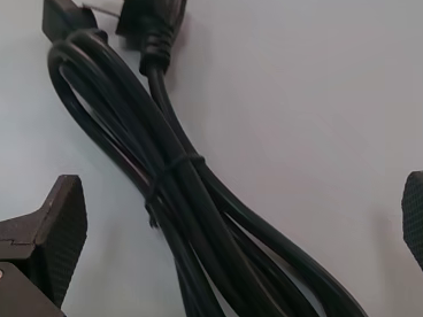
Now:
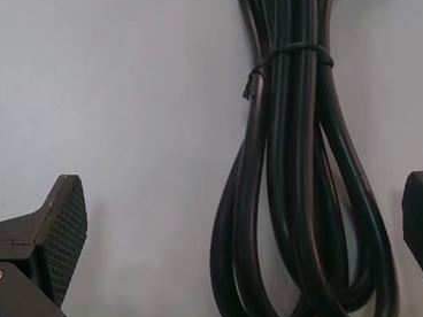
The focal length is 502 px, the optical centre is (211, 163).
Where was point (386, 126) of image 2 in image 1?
[317, 193]
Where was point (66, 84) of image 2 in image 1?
[28, 169]
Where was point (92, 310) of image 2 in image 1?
out of view
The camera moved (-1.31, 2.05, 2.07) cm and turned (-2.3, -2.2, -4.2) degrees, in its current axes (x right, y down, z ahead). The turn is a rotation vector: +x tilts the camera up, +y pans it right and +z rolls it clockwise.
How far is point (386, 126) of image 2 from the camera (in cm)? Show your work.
In image 1: (317, 193)
Lens distortion: small
Corrected for the turn = (317, 193) rotated by (2.3, 2.2, 4.2) degrees = (335, 181)
Parallax in y = 181 - 126 = 55 px
Pixels from centre = 181 - 163 = 18 px
Depth = (focal length * move down - pixels from centre * move ahead) / parallax = (502 * 2.05 - 18 * 2.07) / 55 = (1029.1 - 37.26) / 55 = 991.84 / 55 = 18.0 cm
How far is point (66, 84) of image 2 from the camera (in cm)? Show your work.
In image 1: (28, 169)
Lens distortion: small
Corrected for the turn = (28, 169) rotated by (2.3, 2.2, 4.2) degrees = (50, 136)
Parallax in y = 136 - 84 = 52 px
Pixels from centre = 136 - 163 = -27 px
Depth = (focal length * move down - pixels from centre * move ahead) / parallax = (502 * 2.05 - (-27) * 2.07) / 52 = (1029.1 - (-55.89)) / 52 = 1084.99 / 52 = 20.9 cm
